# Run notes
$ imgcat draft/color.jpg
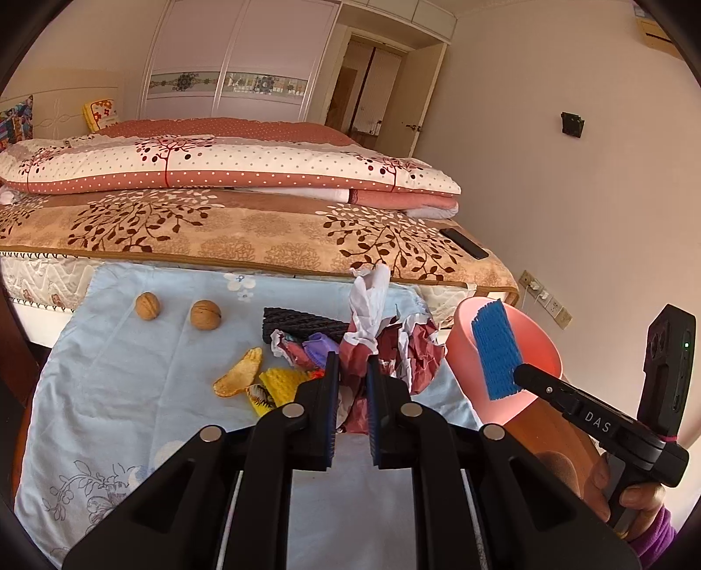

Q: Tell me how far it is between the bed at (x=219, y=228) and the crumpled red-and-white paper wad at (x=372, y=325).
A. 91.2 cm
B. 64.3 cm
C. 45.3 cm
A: C.
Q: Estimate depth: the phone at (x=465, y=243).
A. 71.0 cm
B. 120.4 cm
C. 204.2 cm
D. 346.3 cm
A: A.
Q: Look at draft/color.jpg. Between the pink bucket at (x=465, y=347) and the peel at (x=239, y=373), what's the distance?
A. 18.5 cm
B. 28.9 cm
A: B.
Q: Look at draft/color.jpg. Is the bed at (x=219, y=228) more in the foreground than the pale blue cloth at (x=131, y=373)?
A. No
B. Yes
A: A.
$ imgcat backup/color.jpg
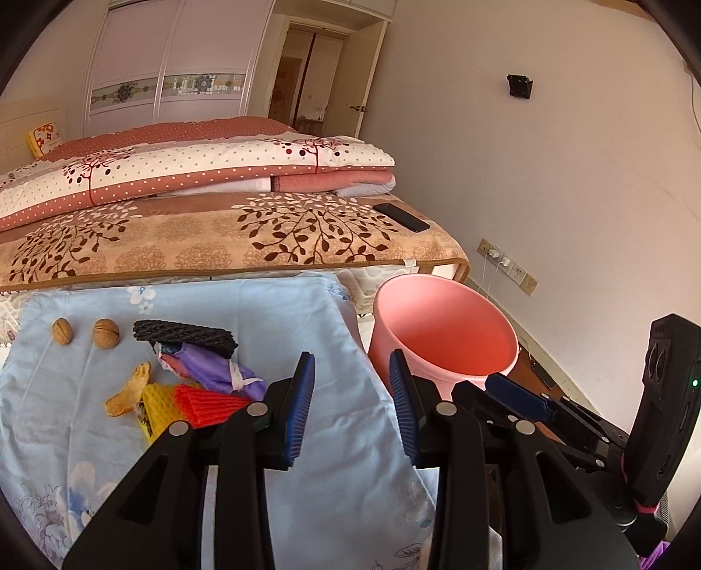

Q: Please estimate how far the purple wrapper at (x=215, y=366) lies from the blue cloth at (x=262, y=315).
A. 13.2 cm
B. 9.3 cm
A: A.
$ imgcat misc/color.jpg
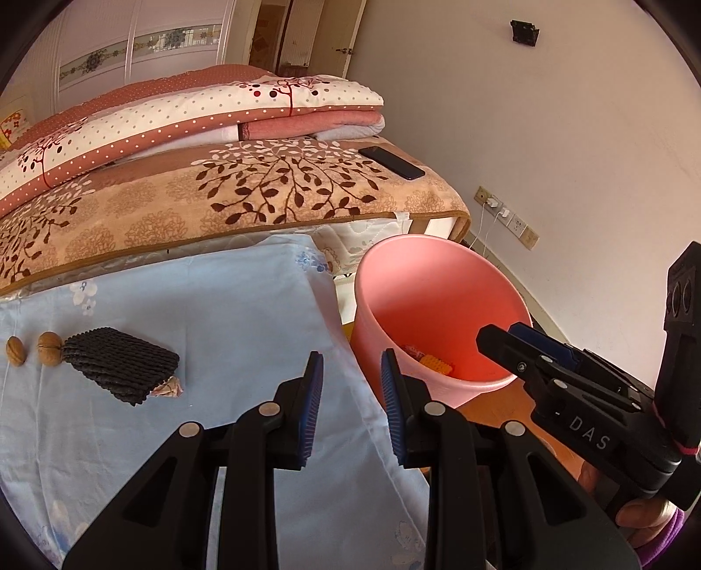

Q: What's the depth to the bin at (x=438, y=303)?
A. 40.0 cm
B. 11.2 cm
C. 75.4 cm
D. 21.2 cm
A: A.
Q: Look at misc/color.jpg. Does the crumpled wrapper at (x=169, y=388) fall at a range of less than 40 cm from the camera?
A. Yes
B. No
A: A.
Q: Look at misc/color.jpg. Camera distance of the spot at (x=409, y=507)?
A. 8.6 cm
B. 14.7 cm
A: B.
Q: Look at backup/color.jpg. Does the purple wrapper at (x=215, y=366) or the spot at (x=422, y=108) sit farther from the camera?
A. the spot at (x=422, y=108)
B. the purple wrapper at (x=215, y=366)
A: A.
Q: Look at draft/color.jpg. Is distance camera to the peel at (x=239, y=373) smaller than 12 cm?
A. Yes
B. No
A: B.
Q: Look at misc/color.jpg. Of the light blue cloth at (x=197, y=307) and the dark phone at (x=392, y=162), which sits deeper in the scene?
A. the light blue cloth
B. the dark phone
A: B.
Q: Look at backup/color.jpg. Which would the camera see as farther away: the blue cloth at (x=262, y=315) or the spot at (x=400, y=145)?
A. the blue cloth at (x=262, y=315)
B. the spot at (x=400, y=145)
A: B.
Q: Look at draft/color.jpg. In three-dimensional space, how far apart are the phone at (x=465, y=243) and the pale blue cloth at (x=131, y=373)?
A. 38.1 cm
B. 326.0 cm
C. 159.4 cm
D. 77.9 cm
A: D.
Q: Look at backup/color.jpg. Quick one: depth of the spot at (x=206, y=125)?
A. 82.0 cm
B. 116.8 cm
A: B.
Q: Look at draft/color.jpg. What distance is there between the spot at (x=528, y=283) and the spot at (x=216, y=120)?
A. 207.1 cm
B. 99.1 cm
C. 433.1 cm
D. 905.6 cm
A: A.
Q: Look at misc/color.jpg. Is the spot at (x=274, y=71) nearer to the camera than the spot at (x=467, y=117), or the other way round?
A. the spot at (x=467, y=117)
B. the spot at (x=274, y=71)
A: A.
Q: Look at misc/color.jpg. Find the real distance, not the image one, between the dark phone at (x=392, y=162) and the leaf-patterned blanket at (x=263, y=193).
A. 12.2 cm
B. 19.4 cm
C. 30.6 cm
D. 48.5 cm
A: C.
